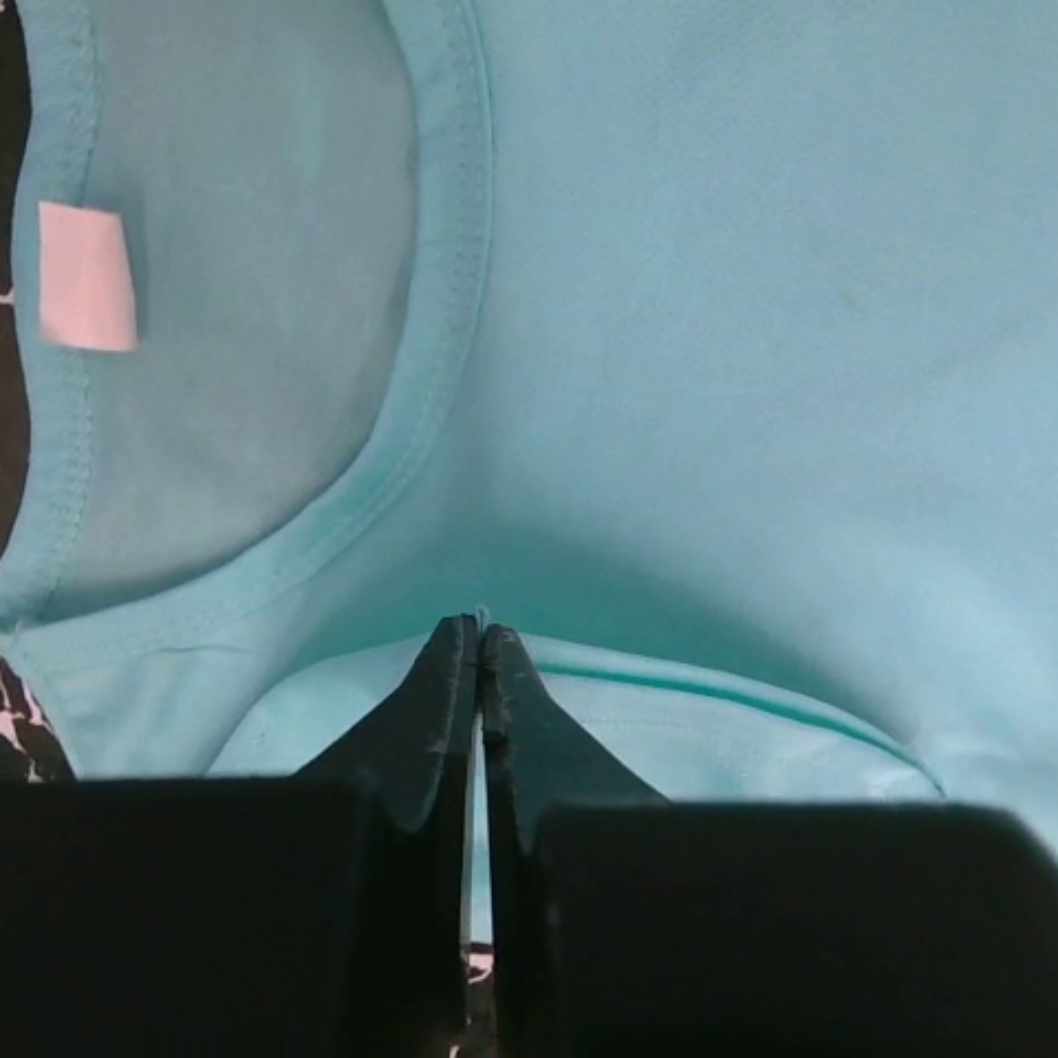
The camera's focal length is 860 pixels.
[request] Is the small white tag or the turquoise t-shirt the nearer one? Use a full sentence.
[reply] Of the small white tag and the turquoise t-shirt, the camera is closer to the small white tag.
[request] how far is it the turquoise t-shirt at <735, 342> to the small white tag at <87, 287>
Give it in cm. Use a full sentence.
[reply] As the crow flies, the turquoise t-shirt at <735, 342> to the small white tag at <87, 287> is 13 cm.
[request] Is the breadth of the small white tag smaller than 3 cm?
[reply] Yes.
